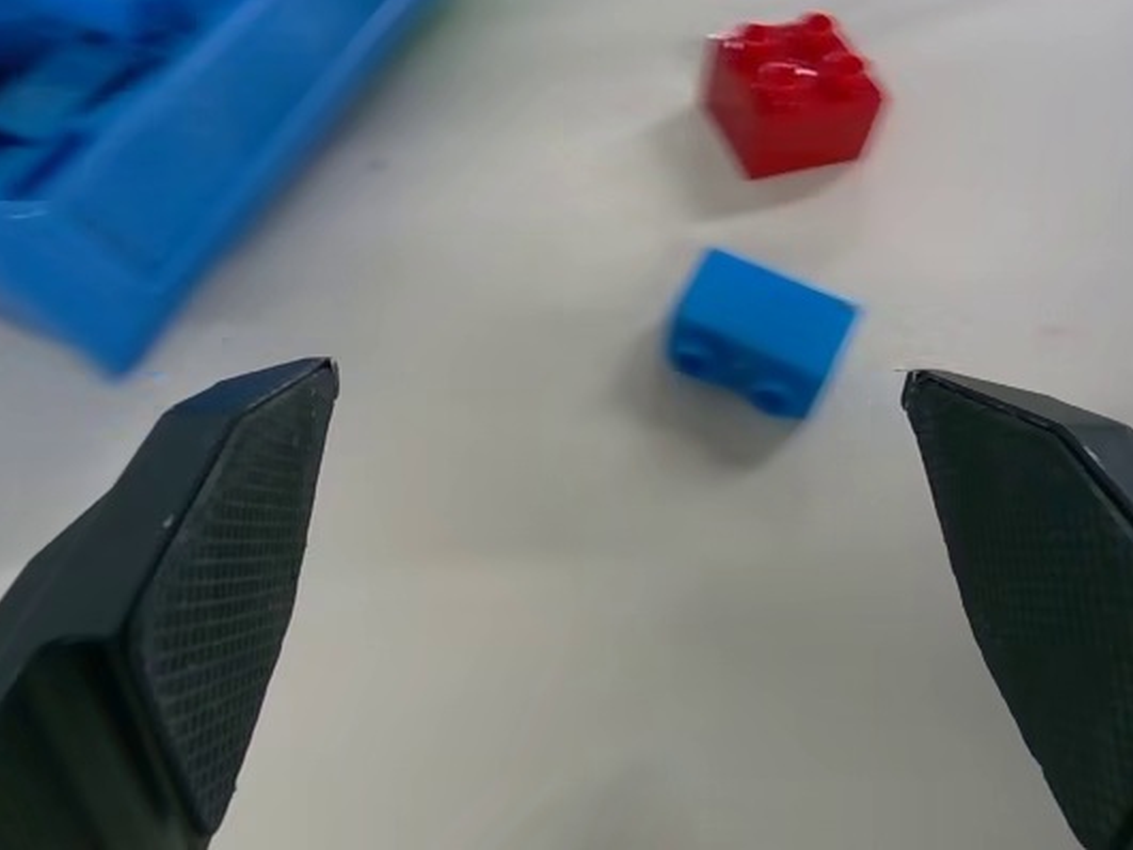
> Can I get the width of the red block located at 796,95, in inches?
1.6 inches.
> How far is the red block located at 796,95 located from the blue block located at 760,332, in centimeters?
6.4 centimeters.
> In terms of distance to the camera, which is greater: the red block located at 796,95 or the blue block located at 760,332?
The red block.
